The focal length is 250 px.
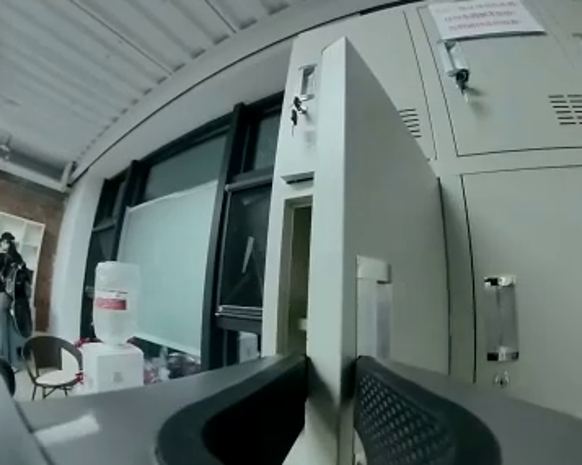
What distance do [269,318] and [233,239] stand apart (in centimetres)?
123.1

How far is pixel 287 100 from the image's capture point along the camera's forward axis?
50.7 cm

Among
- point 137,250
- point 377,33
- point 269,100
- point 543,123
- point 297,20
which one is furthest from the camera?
point 137,250

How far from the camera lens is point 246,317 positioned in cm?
126.7

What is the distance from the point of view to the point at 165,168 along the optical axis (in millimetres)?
2444

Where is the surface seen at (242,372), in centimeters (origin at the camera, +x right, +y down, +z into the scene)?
(-2.0, 5.3, 8.7)

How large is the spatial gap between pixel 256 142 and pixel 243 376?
1915 millimetres

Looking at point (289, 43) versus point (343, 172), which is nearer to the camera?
point (343, 172)

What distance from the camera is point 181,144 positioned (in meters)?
2.297

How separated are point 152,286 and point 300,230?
6.440 feet

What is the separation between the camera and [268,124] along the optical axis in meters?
1.815

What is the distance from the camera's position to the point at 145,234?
2.217 m

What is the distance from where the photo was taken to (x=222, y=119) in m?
1.975

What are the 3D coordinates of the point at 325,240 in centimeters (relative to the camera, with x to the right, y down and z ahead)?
(1.6, 0.4, 11.5)

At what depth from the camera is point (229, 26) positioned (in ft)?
4.793

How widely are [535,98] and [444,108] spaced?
0.156m

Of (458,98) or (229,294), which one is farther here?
(229,294)
